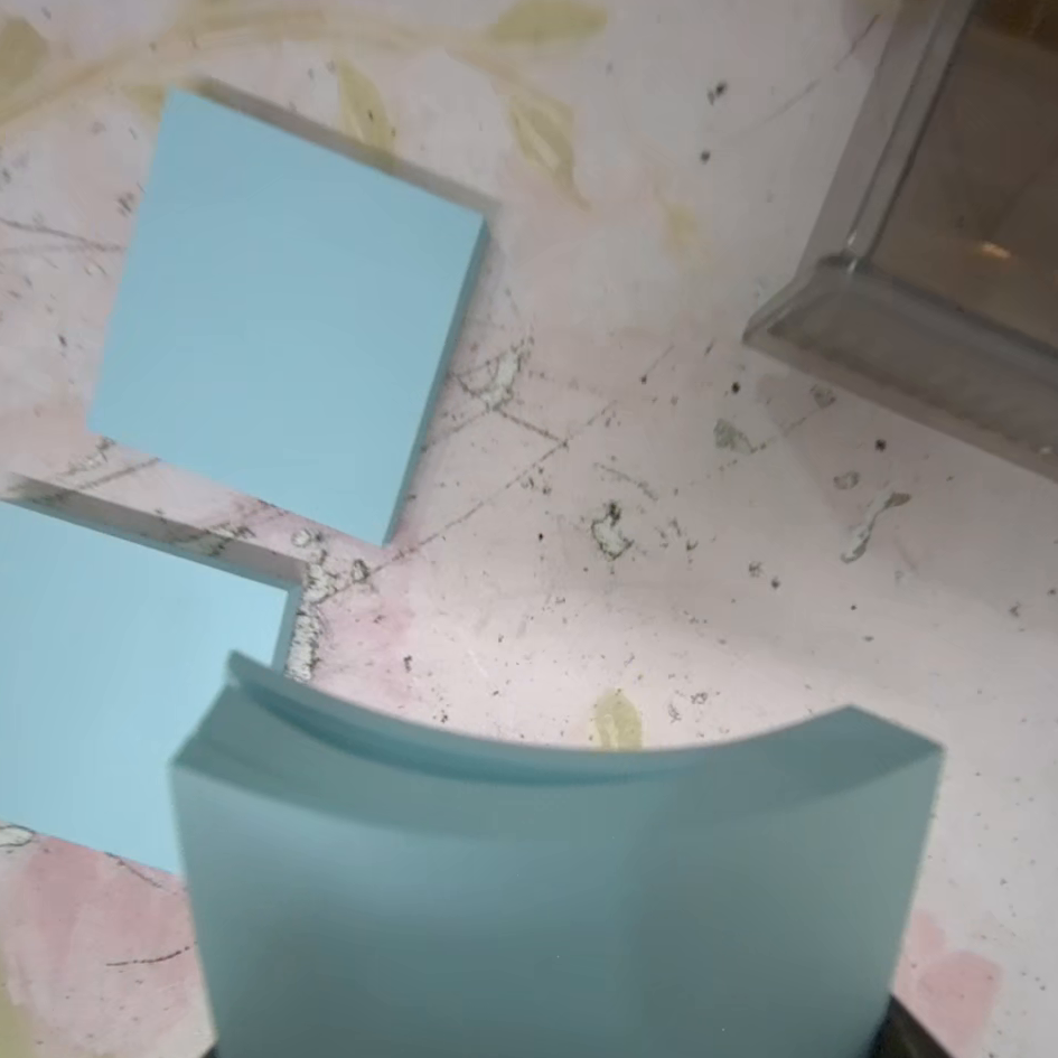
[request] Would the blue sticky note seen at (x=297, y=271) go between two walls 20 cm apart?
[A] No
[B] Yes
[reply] [B] Yes
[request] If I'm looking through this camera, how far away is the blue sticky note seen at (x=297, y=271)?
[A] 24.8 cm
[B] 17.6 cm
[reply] [B] 17.6 cm
